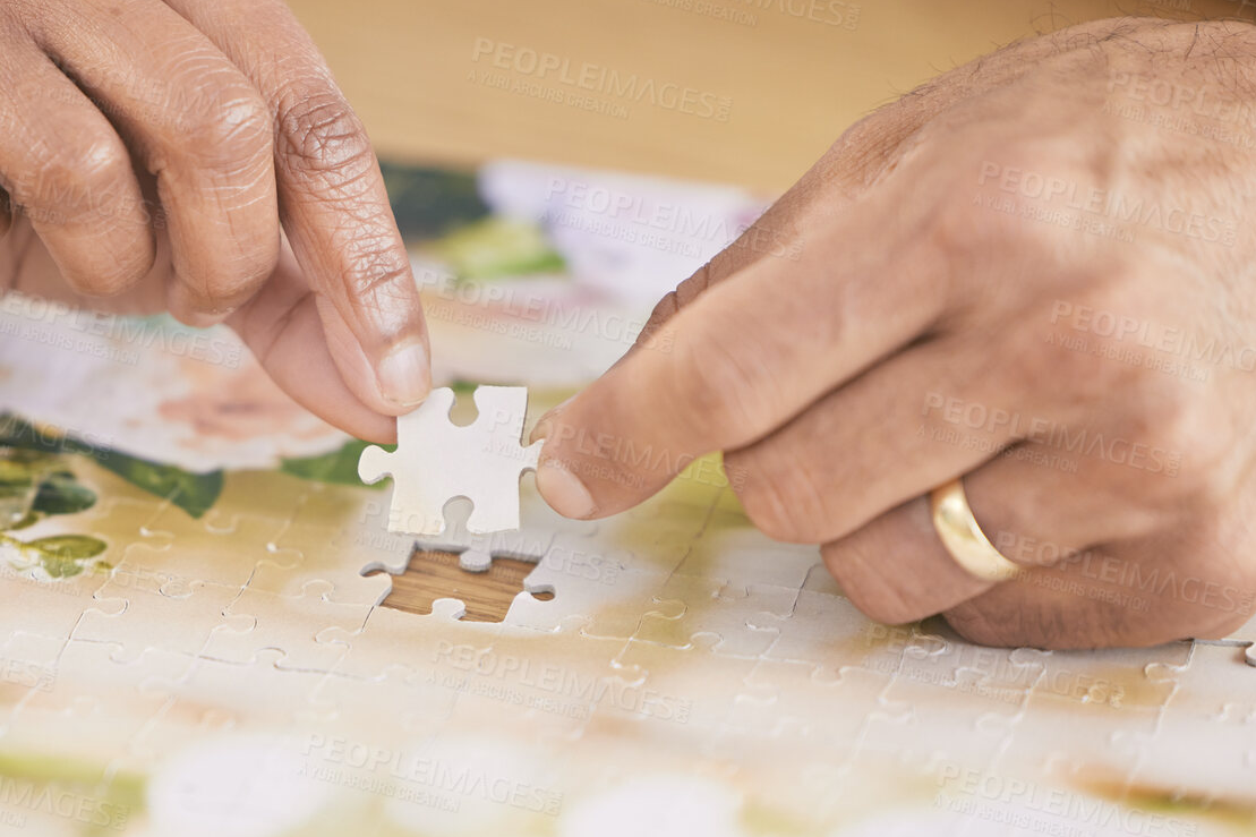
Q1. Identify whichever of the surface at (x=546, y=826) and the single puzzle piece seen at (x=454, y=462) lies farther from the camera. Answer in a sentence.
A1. The single puzzle piece seen at (x=454, y=462) is further.

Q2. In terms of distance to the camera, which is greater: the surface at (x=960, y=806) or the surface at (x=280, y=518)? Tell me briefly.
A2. The surface at (x=280, y=518).

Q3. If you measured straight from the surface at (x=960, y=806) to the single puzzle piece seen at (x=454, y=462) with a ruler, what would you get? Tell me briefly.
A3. approx 93 mm

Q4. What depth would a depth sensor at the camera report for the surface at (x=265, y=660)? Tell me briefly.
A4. About 279 mm from the camera.

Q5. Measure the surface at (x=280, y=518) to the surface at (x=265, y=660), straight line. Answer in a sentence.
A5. My estimate is 42 mm.

